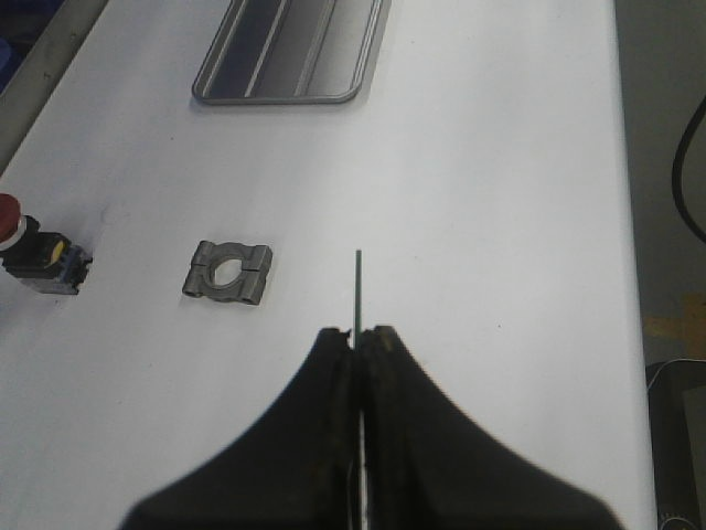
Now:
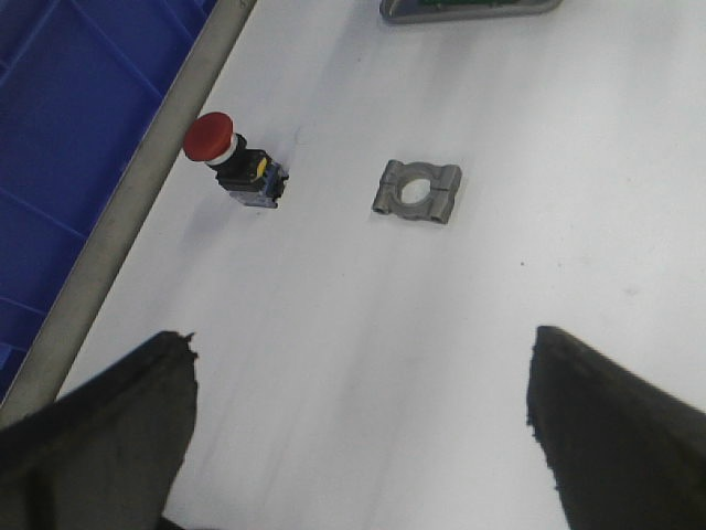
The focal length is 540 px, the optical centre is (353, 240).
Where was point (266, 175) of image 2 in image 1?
[63, 259]
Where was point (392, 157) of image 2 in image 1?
[203, 238]
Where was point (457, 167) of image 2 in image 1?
[267, 247]
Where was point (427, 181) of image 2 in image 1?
[239, 262]
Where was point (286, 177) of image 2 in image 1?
[89, 260]
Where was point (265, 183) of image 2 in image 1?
[62, 269]
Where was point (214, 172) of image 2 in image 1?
[2, 259]
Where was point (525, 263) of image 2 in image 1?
hidden
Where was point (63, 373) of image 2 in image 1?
out of view
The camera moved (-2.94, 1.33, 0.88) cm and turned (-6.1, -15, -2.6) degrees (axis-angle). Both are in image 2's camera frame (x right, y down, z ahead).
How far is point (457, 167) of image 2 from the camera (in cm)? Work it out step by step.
Match in image 1: (267, 247)
Lens distortion: small
Without the rotation = (267, 247) rotated by (6.1, 15, 2.6) degrees = (410, 189)
Shift in x = 410 − 457 = -47 px
Pixels from centre = 410 − 353 = 57 px
Depth = (focal length × move right − pixels from centre × move ahead) ÷ shift = (540 × (-2.94) − 57 × 0.88) ÷ (-47) = (-1587.6 − 50.16) ÷ (-47) = -1637.76 ÷ (-47) = 34.8 cm
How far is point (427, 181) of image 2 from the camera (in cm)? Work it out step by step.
Match in image 1: (239, 262)
Lens distortion: small
Without the rotation = (239, 262) rotated by (6.1, 15, 2.6) degrees = (383, 202)
Shift in x = 383 − 427 = -44 px
Pixels from centre = 383 − 353 = 30 px
Depth = (focal length × move right − pixels from centre × move ahead) ÷ shift = (540 × (-2.94) − 30 × 0.88) ÷ (-44) = (-1587.6 − 26.4) ÷ (-44) = -1614 ÷ (-44) = 36.7 cm
